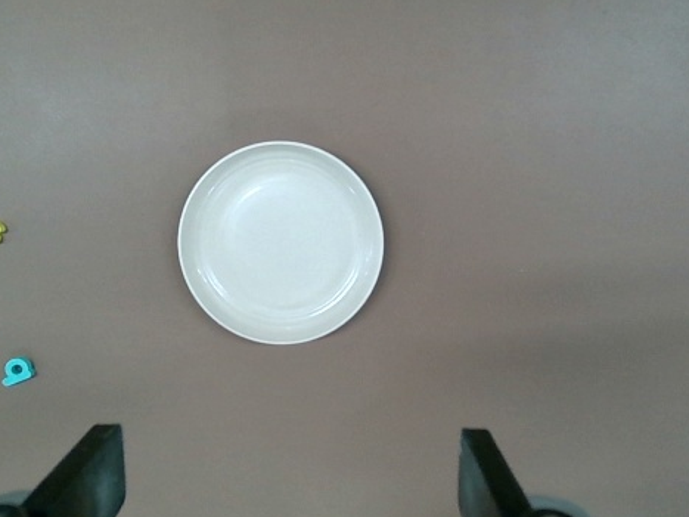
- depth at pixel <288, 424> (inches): 23.8
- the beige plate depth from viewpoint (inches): 22.4
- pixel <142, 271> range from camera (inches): 22.7
